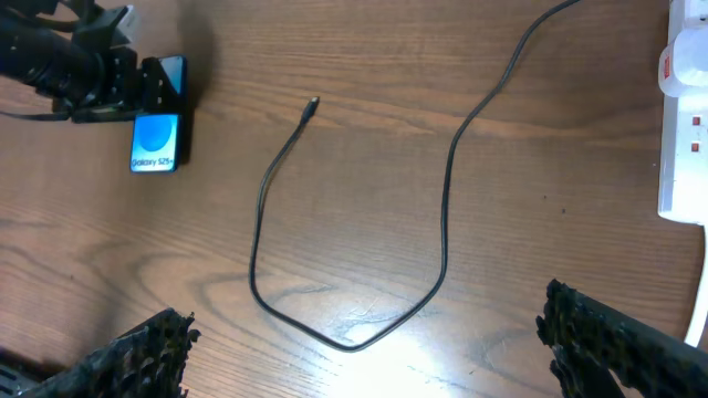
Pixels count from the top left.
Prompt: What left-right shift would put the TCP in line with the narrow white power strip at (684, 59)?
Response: Right by 10 in

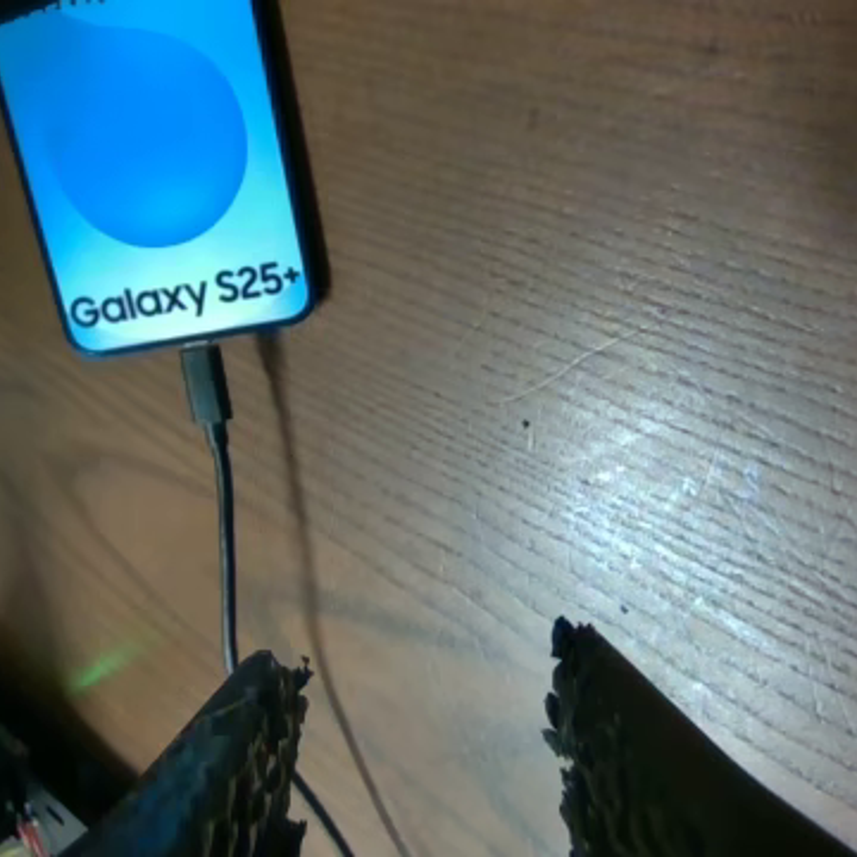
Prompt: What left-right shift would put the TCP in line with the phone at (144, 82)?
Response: Left by 3 in

